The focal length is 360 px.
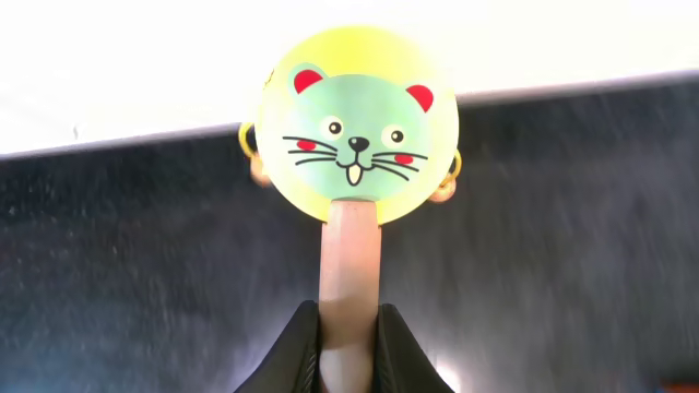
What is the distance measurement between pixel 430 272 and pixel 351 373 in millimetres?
155

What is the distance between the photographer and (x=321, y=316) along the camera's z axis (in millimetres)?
85

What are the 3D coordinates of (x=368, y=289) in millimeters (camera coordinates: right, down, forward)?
(4, 21, 85)

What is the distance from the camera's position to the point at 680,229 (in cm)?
22.6

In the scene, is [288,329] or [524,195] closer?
[288,329]

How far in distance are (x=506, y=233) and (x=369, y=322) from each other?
0.175m

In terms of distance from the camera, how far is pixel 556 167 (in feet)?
0.769

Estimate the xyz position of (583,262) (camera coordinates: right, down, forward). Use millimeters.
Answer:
(149, 40, 226)

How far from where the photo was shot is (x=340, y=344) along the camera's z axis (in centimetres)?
8.2

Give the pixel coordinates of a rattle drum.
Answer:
[355,126]

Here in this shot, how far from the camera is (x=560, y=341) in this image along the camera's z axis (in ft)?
0.725

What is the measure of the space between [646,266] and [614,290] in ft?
0.084

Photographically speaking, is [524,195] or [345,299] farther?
[524,195]

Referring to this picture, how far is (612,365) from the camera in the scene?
0.219m

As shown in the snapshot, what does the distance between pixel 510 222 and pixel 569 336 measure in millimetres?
79

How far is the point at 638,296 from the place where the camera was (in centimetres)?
22.2

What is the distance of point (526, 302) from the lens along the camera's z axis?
22.4cm
